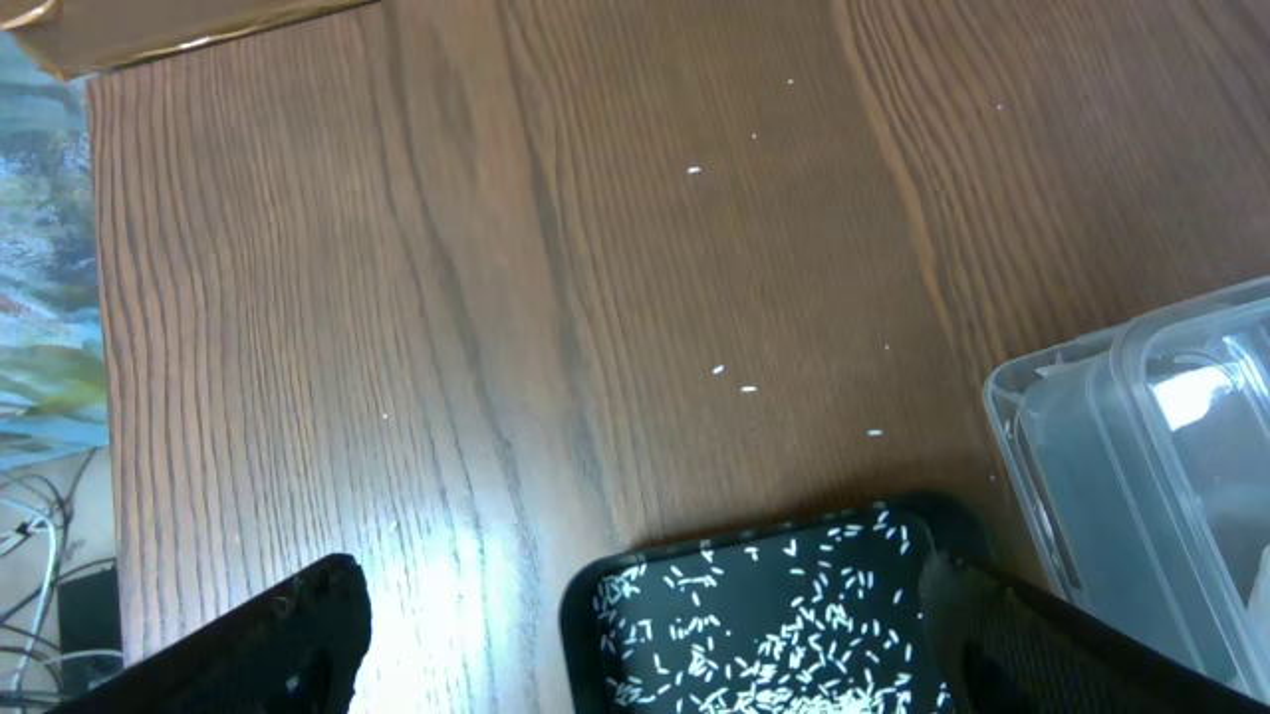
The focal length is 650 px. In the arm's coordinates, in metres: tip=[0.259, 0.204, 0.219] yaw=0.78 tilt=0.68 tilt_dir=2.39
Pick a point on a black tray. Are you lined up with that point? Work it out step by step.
Black tray: pixel (743, 588)
Where the gripper would land if it went straight down: (649, 526)
Offset right in the image ≈ 0.045 m
Offset up in the image ≈ -0.028 m
Image right, in the arm's axes = (cos(yaw), sin(yaw)) = (cos(0.78), sin(0.78)) = (0.711, 0.703)
Image up, in the arm's axes = (-sin(yaw), cos(yaw)) = (-0.703, 0.711)
Move = offset right × image right + offset up × image up = 0.045 × (0.711, 0.703) + (-0.028) × (-0.703, 0.711) = (0.052, 0.012) m
Goal = tip + move = (0.259, 0.204) + (0.052, 0.012) = (0.311, 0.216) m
Length of the move = √(0.052² + 0.012²) = 0.053 m
Lined up (within 0.02 m)? 0.053 ≥ 0.02, so no
